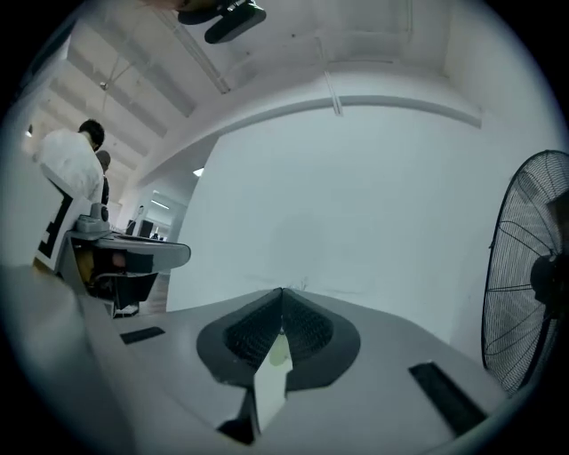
Question: What's the depth to the surface at (256, 187)? Answer in centimetres. Format: JSON
Answer: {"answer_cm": 69.4}

Question: What's the depth to the surface at (192, 115)? Answer in centimetres. Format: JSON
Answer: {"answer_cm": 210.0}

Question: How far is the surface at (256, 187) to the surface at (203, 142)? Answer in centimetres. Format: JSON
Answer: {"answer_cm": 117.5}

Question: I'd like the distance from the camera to the surface at (259, 327). Answer in centimetres. Format: JSON
Answer: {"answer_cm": 6.9}

Question: Depth of the surface at (203, 142) from the viewer? Answer in centimetres. Format: JSON
Answer: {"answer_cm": 123.2}

